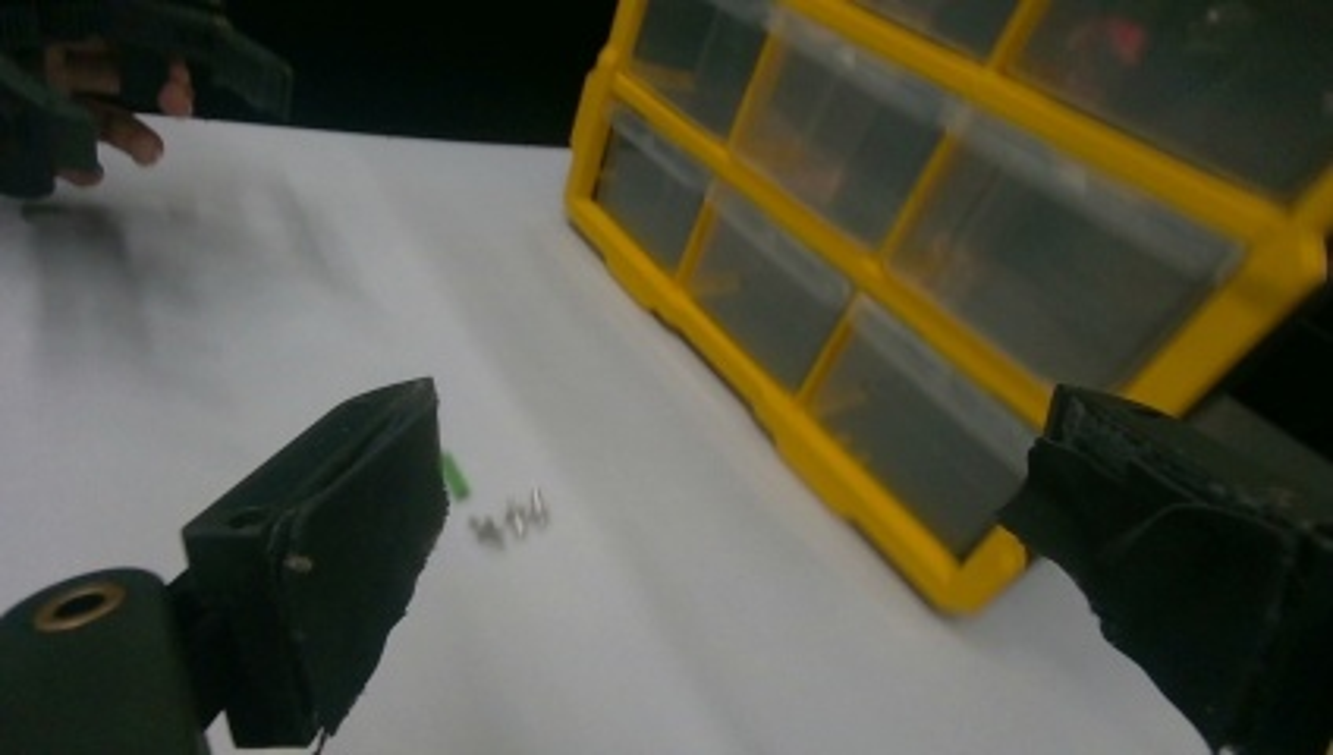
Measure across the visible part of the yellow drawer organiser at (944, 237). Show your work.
True size ≈ 31.7 cm
Opposite edges: (649, 308), (1290, 308)
Apparent size = 1290 - 649 = 641 px
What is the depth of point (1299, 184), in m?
0.22
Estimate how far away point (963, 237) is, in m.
0.30
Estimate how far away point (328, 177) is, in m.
0.47
